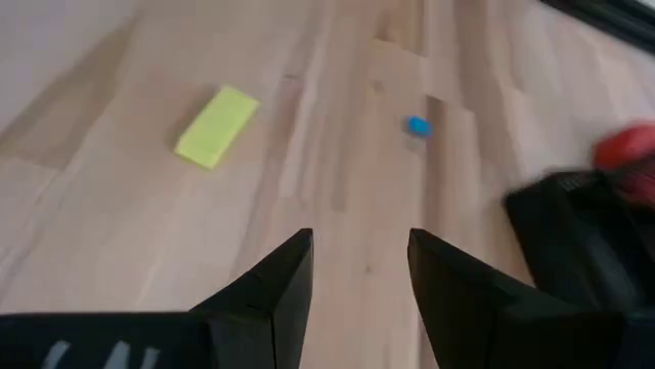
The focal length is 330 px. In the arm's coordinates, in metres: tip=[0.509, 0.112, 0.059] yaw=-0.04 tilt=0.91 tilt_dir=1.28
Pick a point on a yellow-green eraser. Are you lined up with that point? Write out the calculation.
Yellow-green eraser: pixel (215, 128)
Spot straight below the gripper: (316, 282)
Offset right in the picture ≈ -0.060 m
Offset up in the picture ≈ 0.074 m
Picture right, in the arm's axes = (cos(yaw), sin(yaw)) = (cos(-0.04), sin(-0.04)) = (0.999, -0.040)
Picture up, in the arm's axes = (-sin(yaw), cos(yaw)) = (0.040, 0.999)
Move = offset right · picture right + offset up · picture up = -0.060 · (0.999, -0.040) + 0.074 · (0.040, 0.999) = (-0.057, 0.076) m
Target = tip + move = (0.509, 0.112) + (-0.057, 0.076) = (0.452, 0.188) m
Distance to move = √((-0.057)² + 0.076²) = 0.095 m
Lined up (within 0.02 m)? 0.095 ≥ 0.02, so no
